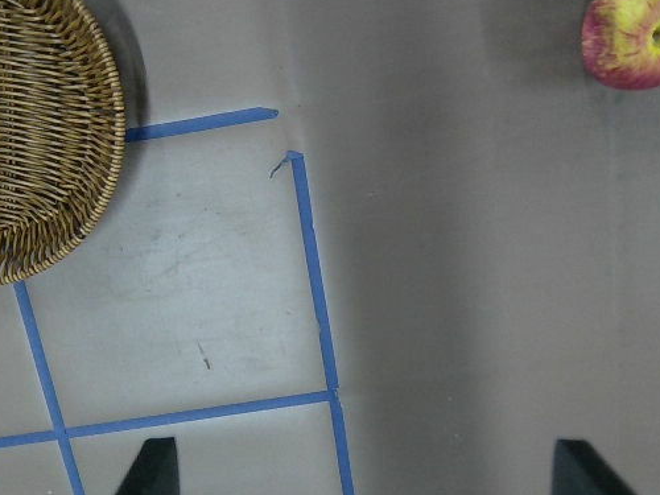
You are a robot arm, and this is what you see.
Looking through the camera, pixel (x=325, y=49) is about 448 millimeters away.
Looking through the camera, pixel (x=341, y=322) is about 504 millimeters away.
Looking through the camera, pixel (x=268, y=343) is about 507 millimeters away.
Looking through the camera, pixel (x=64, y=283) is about 487 millimeters away.
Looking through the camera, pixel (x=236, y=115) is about 458 millimeters away.
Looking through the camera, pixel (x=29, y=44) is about 433 millimeters away.
